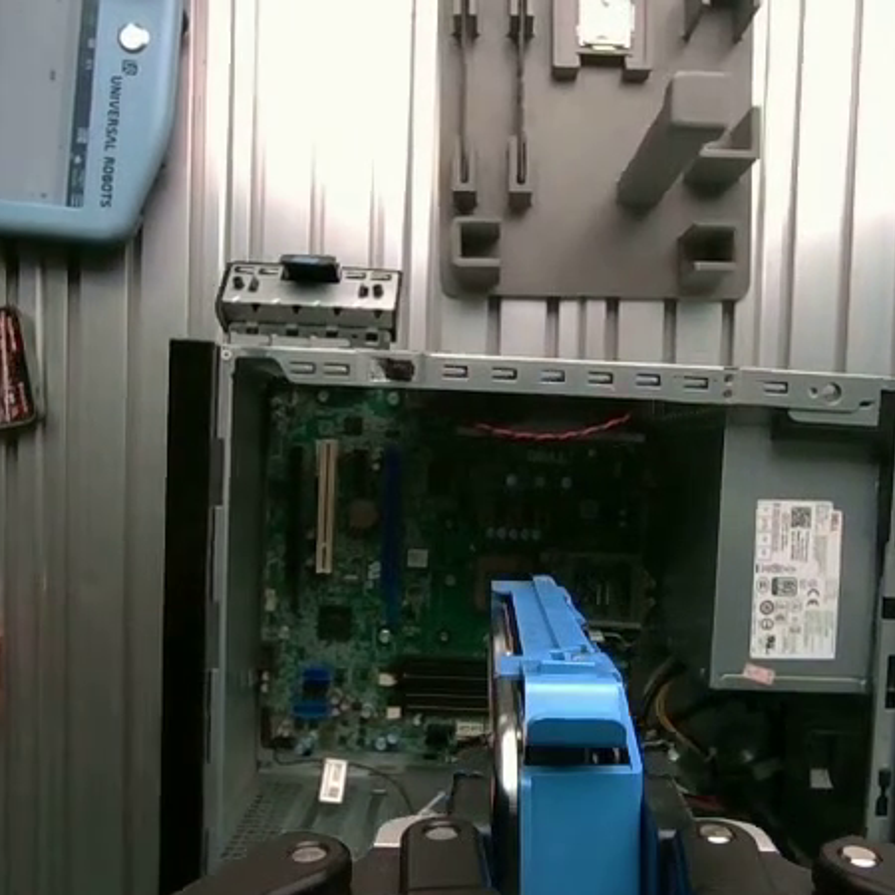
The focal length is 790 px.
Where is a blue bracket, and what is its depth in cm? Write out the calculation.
Pixel: (583, 760)
Opposite edges: (523, 756), (637, 744)
Span in pixels = √((637 − 523)² + (756 − 744)²) = 115 px
Actual span ≈ 2.0 cm
Distance from the camera = focal length × actual span / span in pixels = 790 × 2.0 / 115 = 13.7 cm
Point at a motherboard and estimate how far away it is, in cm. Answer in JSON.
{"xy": [410, 498], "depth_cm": 51.2}
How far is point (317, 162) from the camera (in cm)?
51.6
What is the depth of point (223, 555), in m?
0.361
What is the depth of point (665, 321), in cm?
53.1
